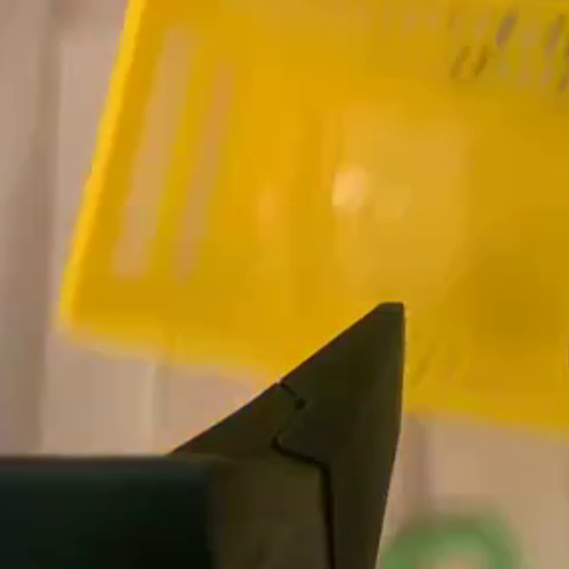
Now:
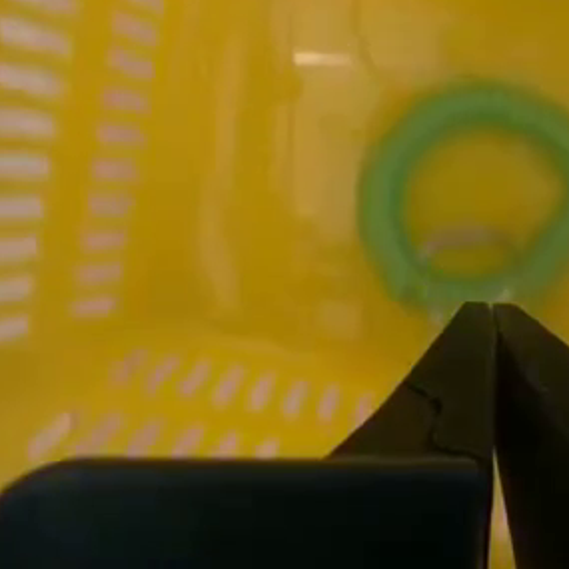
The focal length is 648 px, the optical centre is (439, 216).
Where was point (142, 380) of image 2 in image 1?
[212, 292]
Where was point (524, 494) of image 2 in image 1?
on the gripper
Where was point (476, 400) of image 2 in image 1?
on the gripper
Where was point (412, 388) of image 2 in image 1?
on the gripper
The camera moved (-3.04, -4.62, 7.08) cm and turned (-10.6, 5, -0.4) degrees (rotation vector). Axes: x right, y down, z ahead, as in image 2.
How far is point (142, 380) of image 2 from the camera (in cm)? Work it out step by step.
Match in image 1: (212, 292)
Lens distortion: small
With the camera's turn undone = (212, 292) rotated by (10.6, -5, 0.4) degrees = (147, 170)
Disparity in y = 170 - 380 = -210 px
Pixels from centre = 170 - 216 = -46 px
Depth = (focal length * move down - pixels from centre * move ahead) / disparity = (648 * (-4.62) - (-46) * 7.08) / (-210) = (-2993.76 - (-325.68)) / (-210) = -2668.08 / (-210) = 12.7 cm
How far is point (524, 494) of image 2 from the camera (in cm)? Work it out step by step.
Match in image 1: it moves with the camera, so can't triangulate
Estimated depth ≈ 7.8 cm
